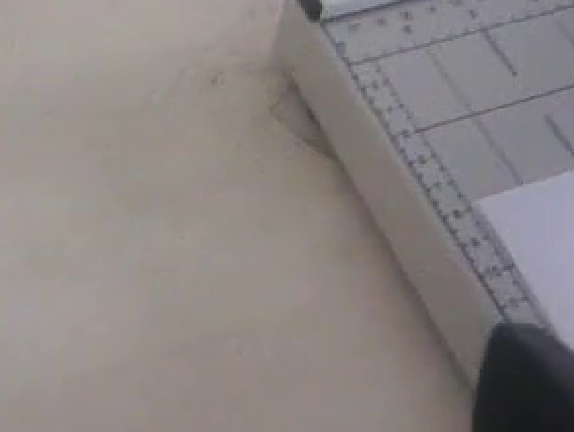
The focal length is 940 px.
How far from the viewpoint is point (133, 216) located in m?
0.305

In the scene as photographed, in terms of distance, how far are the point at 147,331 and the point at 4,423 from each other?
0.049 meters

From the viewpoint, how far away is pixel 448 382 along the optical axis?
0.961 ft

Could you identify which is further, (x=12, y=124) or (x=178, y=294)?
(x=12, y=124)

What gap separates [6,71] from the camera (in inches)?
12.90

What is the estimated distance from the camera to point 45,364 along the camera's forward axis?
274mm

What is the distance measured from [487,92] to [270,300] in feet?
0.317

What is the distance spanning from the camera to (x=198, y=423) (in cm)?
27.3

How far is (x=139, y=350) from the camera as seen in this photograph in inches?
11.08

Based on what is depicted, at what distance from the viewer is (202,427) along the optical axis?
273 millimetres

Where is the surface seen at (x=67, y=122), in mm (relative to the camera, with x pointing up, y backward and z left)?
(32, -320, 76)

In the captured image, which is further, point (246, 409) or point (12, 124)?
point (12, 124)

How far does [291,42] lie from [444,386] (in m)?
0.125

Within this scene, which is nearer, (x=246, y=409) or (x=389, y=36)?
(x=246, y=409)

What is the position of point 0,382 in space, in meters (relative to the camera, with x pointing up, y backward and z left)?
(-0.048, -0.269, 0.083)

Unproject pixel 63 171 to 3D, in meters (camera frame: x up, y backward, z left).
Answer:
(0.015, -0.309, 0.075)

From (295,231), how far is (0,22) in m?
0.135

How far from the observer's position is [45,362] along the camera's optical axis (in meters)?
0.274

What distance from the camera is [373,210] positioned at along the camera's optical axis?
0.309m

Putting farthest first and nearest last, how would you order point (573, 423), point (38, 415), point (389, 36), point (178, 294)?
point (389, 36)
point (178, 294)
point (38, 415)
point (573, 423)

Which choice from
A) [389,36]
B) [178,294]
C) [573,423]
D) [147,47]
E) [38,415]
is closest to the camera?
[573,423]

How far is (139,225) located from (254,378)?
62 millimetres

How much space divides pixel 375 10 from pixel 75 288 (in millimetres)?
137
